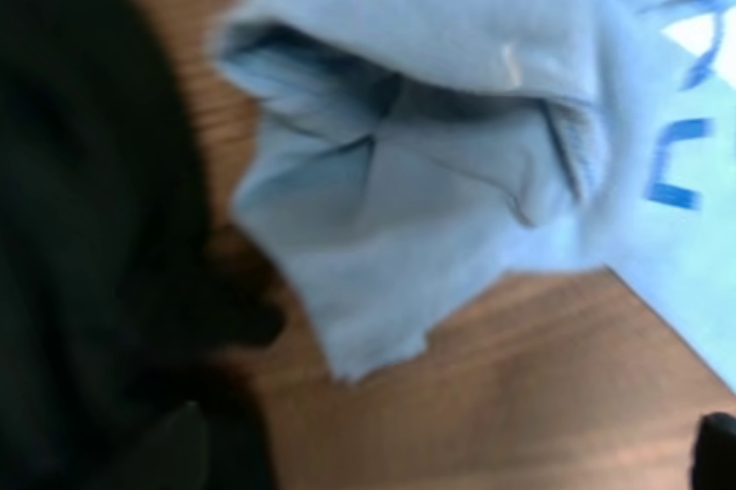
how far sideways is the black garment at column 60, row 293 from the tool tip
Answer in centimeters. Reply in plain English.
To line the gripper up with the black garment at column 60, row 293, it needs to move 10.9 cm to the left.
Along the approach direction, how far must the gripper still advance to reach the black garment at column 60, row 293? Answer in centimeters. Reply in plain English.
Only counting the approach direction, the black garment at column 60, row 293 is forward of the fingertip plane by 6.2 cm.
